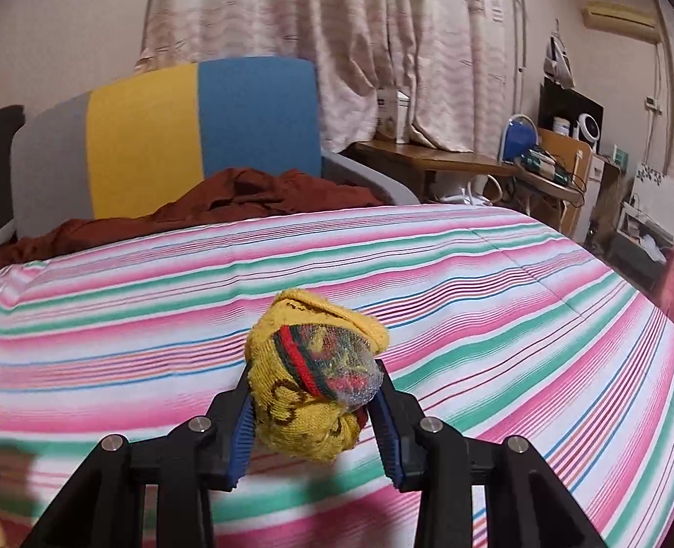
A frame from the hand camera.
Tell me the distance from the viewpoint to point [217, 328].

0.215 m

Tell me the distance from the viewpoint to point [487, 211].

0.498 m

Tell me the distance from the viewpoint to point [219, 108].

0.751 m

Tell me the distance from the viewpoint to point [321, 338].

0.096 m

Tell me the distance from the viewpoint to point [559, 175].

1.165 m

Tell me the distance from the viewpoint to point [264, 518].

0.101 m

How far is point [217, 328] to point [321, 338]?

0.148 m

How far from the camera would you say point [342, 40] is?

0.855 m

